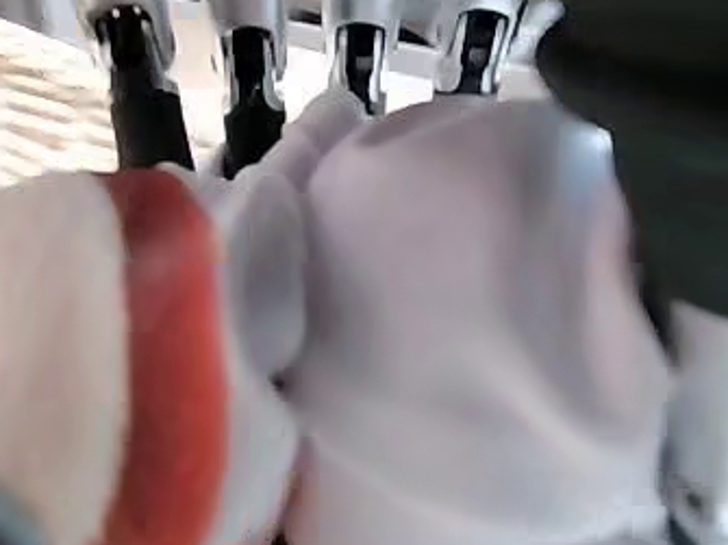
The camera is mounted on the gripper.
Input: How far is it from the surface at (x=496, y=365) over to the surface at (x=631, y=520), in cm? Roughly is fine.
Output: The 3D distance between the surface at (x=496, y=365) and the surface at (x=631, y=520) comes to 2 cm.
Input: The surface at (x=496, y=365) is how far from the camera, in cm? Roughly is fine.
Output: Seen from the camera, the surface at (x=496, y=365) lies at a depth of 8 cm.
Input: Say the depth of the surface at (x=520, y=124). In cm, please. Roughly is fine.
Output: From where the picture was taken, the surface at (x=520, y=124) is about 9 cm away.
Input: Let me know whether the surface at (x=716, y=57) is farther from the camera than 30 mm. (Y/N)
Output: Y
